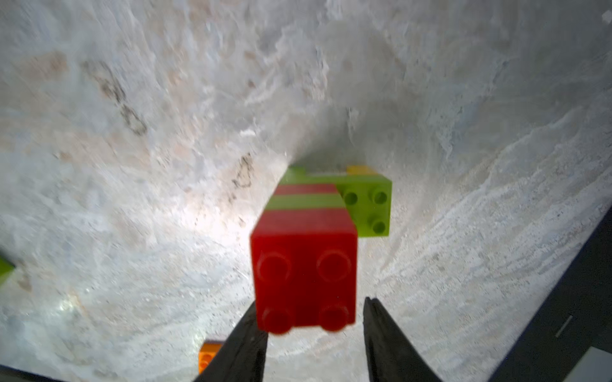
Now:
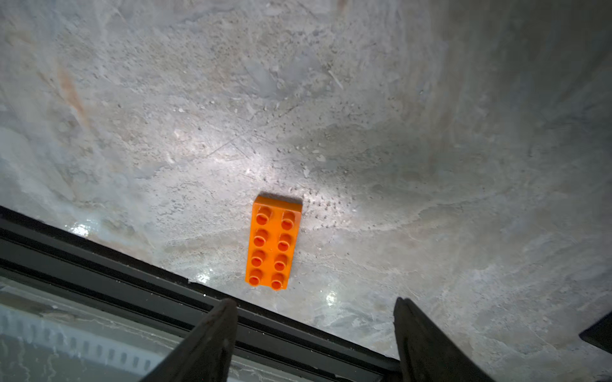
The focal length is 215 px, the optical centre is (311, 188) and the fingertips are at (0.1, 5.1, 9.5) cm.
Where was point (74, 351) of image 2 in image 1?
out of view
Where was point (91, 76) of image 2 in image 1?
[89, 288]
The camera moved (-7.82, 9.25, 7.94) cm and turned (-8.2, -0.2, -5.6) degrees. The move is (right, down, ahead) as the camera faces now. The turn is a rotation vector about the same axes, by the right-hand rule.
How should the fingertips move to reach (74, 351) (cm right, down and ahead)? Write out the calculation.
In image 1: out of view, so can't triangulate
Estimated depth ≈ 19.3 cm
Right of the camera ≈ -21.4 cm
Down from the camera ≈ 13.6 cm
From the fingertips = (right, down, depth) − fingertips = (-21.4, 13.6, 19.3) − (0.1, 5.1, 9.5) = (-21.5, 8.5, 9.8) cm
Is that point where the fingertips would close? no
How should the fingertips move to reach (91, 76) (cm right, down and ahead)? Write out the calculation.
In image 1: (89, 288)
Lens distortion: small, but non-square pixels can throw off triangulation
Estimated depth ≈ 11.8 cm
Right of the camera ≈ -12.2 cm
Down from the camera ≈ -5.7 cm
From the fingertips = (right, down, depth) − fingertips = (-12.2, -5.7, 11.8) − (0.1, 5.1, 9.5) = (-12.3, -10.8, 2.3) cm
Is that point where the fingertips would close? no
